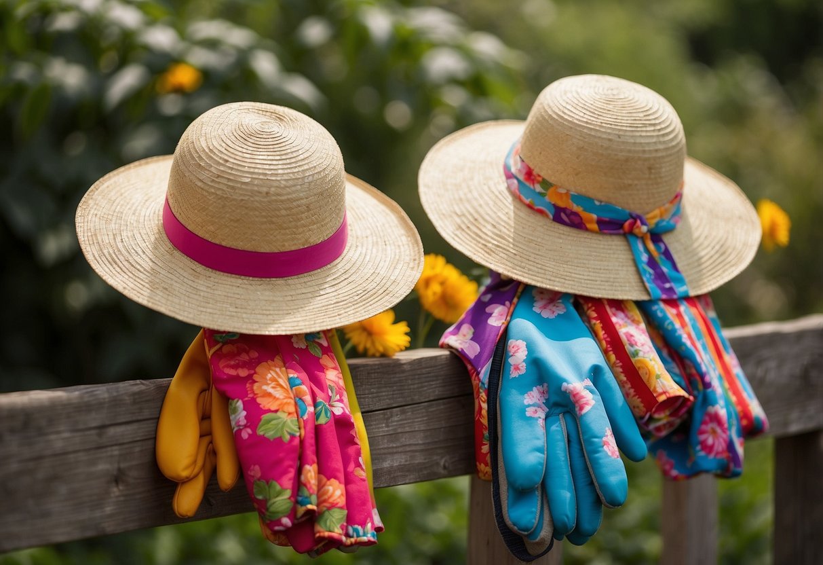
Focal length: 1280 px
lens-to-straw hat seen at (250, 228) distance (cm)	130
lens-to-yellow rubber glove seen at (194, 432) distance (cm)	129
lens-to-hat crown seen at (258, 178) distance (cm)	129
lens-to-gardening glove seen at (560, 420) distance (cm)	138
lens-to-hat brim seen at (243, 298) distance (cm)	130
